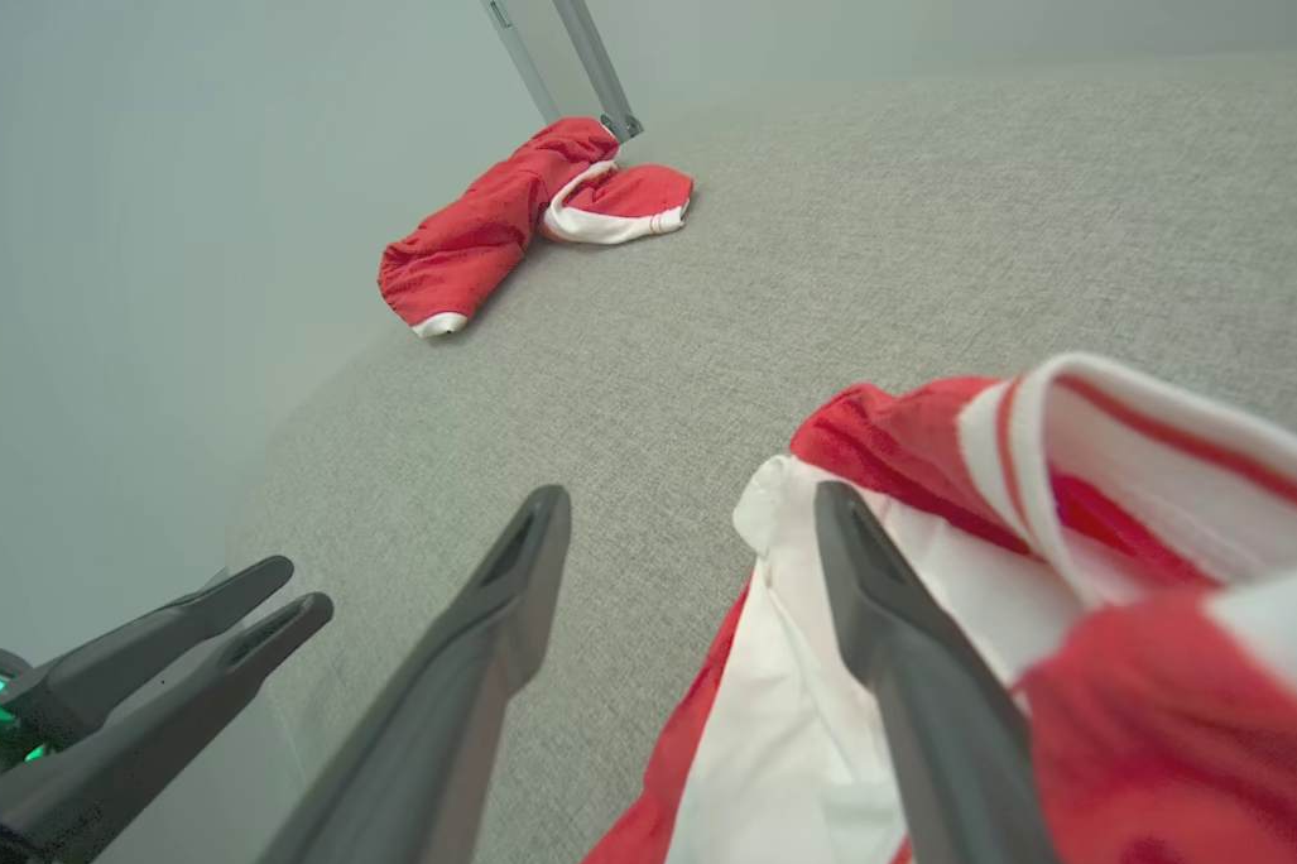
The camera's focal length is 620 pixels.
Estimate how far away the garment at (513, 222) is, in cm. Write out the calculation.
Physical size: about 17.0 cm
Edge pixels: (379, 285), (638, 165)
Size in the image = sqrt((638 - 379)^2 + (285 - 165)^2) = 285 px
Distance = focal length * physical size / size in the image = 620 * 17.0 / 285 = 37.0 cm
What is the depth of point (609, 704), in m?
0.158
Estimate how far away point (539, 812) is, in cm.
14.9
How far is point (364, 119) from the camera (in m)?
0.776
